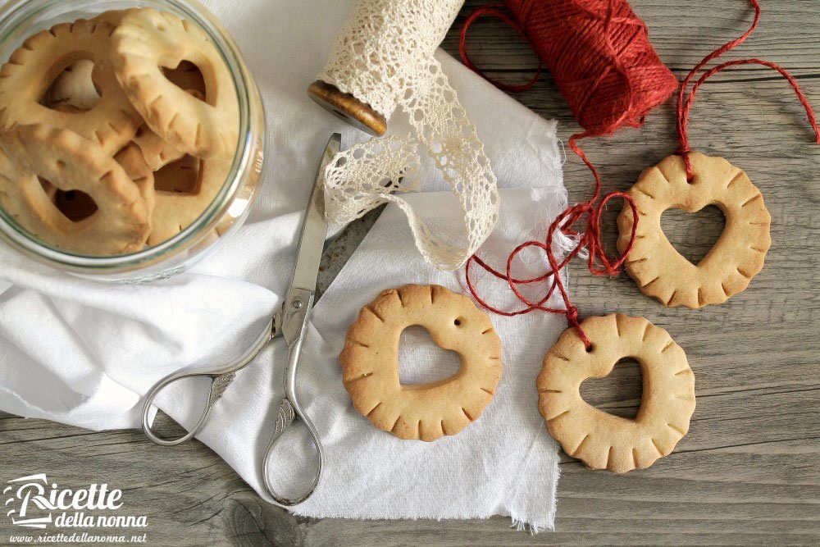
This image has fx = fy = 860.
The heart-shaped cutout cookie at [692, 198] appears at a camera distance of 15.5 inches.
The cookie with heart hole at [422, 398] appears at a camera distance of 15.0 inches.
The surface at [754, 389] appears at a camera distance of 15.8 inches.
